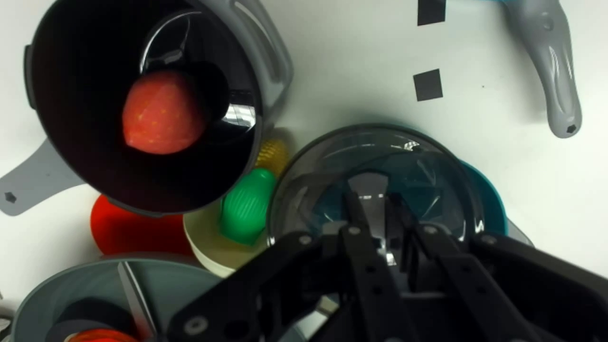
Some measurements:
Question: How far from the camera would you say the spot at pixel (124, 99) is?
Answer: Approximately 8.6 in.

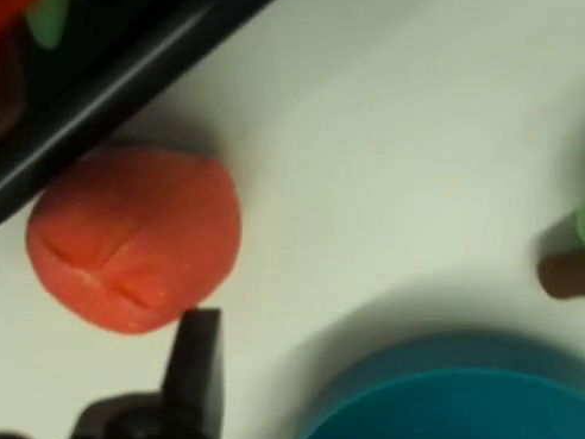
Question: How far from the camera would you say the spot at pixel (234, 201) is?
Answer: Approximately 8.8 in.

